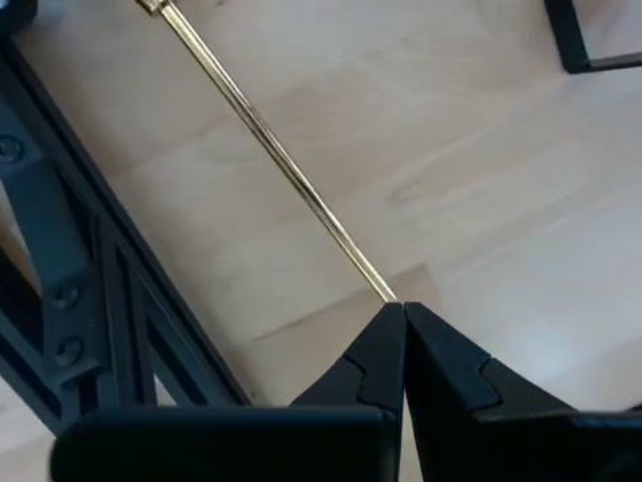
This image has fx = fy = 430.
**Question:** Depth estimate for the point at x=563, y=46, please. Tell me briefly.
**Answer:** Approximately 0.17 m.

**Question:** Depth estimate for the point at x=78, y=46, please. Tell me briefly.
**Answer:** Approximately 0.17 m.

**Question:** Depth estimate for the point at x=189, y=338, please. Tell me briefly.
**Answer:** Approximately 0.20 m.

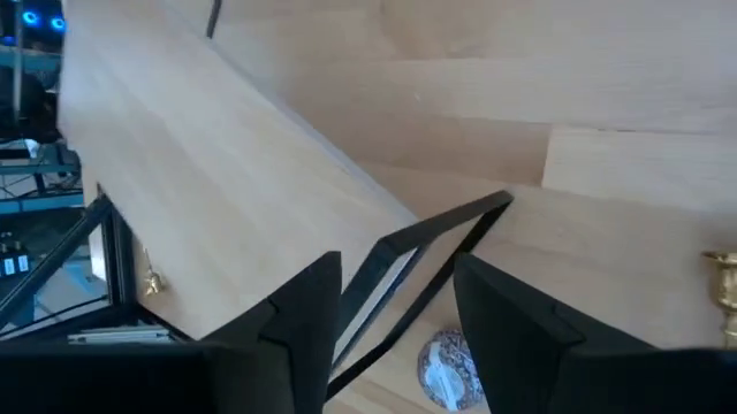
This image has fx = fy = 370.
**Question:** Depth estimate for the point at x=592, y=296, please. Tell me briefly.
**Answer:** Approximately 0.27 m.

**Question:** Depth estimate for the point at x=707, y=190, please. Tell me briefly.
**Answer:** Approximately 0.23 m.

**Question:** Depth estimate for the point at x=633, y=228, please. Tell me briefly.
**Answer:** Approximately 0.25 m.

